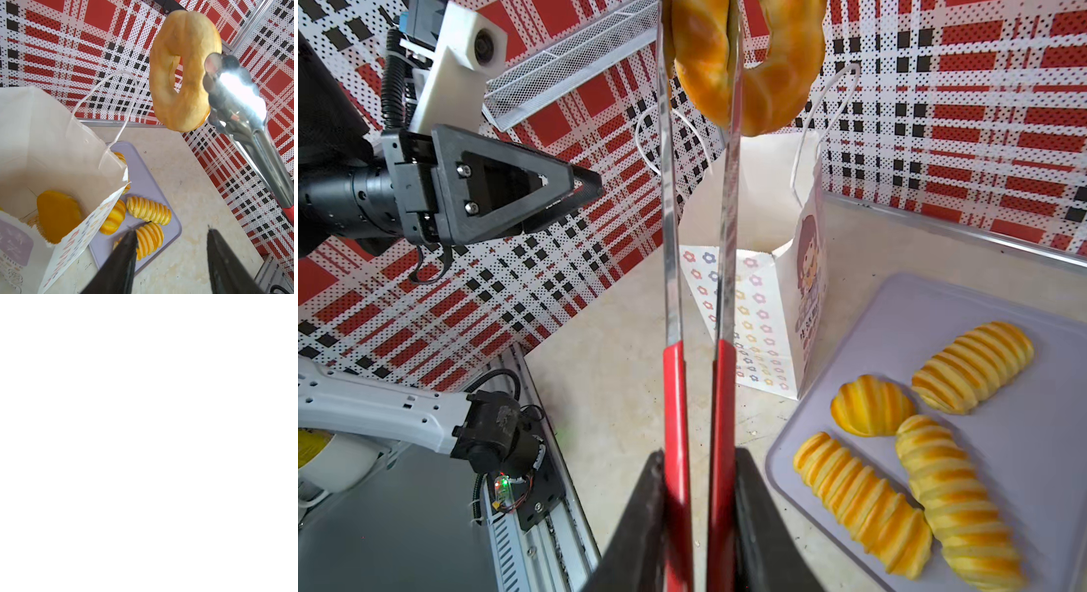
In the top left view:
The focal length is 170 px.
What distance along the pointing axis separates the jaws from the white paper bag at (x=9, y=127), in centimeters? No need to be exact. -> 19
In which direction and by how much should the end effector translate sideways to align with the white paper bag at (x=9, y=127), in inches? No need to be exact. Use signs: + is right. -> -10
